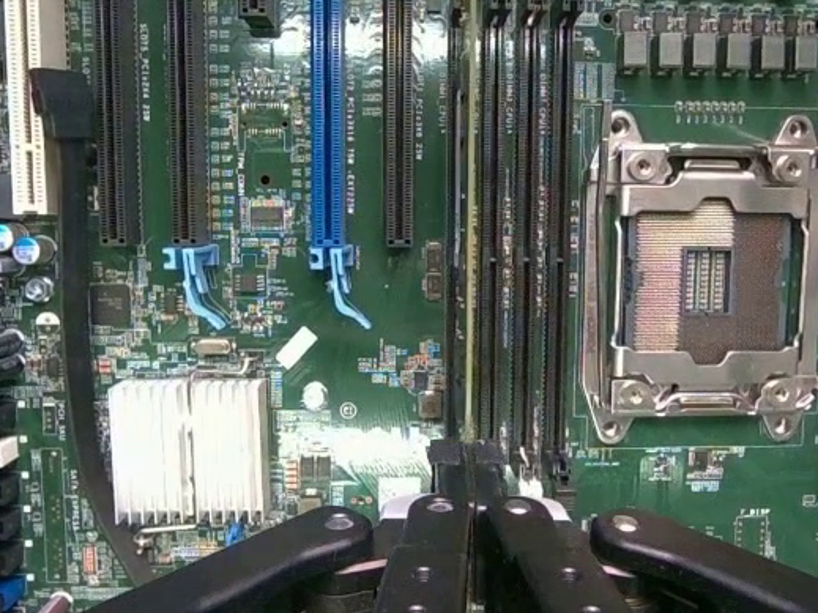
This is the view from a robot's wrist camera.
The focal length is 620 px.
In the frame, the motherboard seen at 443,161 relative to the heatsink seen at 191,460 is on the right.
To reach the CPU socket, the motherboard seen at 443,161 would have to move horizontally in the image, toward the right.
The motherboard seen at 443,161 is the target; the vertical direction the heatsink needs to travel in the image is up.
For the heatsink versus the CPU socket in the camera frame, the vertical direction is down.
